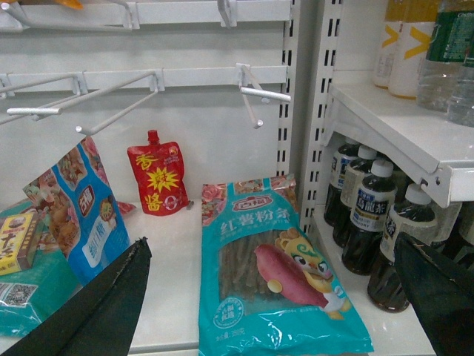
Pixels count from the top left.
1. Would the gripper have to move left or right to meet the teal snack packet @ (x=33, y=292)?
Left.
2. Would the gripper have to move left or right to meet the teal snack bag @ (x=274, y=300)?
Right.
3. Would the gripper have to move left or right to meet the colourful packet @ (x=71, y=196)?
Left.
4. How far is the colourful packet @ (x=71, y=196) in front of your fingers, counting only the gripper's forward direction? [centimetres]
20.1 cm.
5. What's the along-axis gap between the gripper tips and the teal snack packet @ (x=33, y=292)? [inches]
6.8 in.
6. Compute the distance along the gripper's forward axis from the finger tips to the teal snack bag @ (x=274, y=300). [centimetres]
17.2 cm.
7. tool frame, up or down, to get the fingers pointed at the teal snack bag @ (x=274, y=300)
Down.
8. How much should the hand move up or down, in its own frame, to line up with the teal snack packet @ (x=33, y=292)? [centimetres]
23.0 cm down.
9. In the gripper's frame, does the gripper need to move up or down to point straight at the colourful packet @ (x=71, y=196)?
Down.
